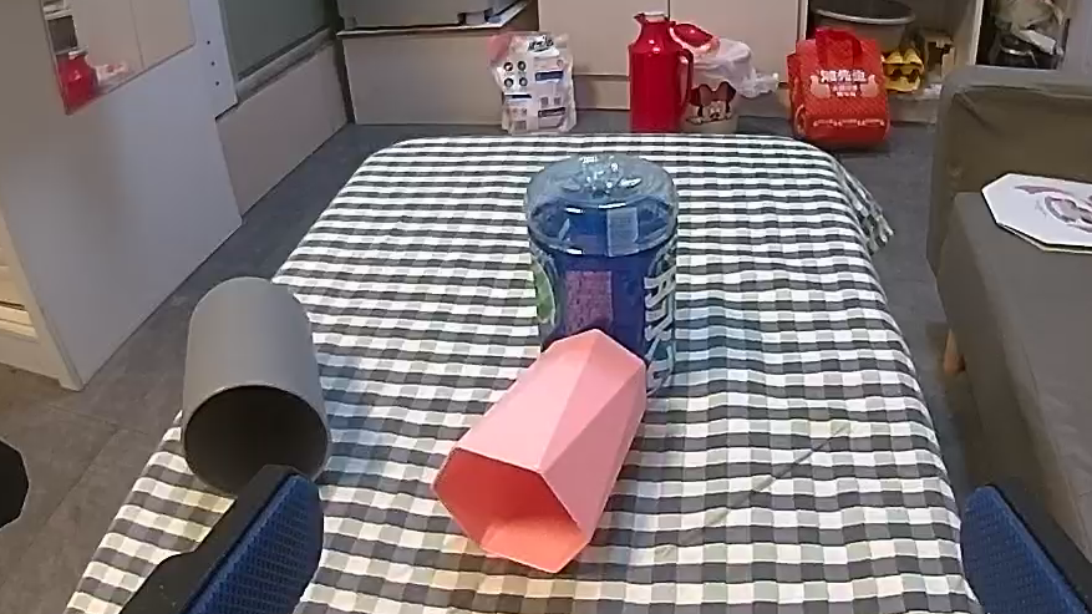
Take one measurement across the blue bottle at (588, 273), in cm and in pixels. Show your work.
Actual size ≈ 6.5 cm
Edges: (534, 273), (674, 273)
Size in the image = 674 − 534 = 140 px
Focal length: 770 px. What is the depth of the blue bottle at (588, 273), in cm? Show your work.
Depth = focal length × actual size / size in the image = 770 × 6.5 / 140 = 35.8 cm
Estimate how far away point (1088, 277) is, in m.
0.827
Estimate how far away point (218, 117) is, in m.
1.537
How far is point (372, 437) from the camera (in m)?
0.361
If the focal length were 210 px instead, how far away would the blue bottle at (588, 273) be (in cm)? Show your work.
Depth = focal length × actual size / size in the image = 210 × 6.5 / 140 = 9.8 cm
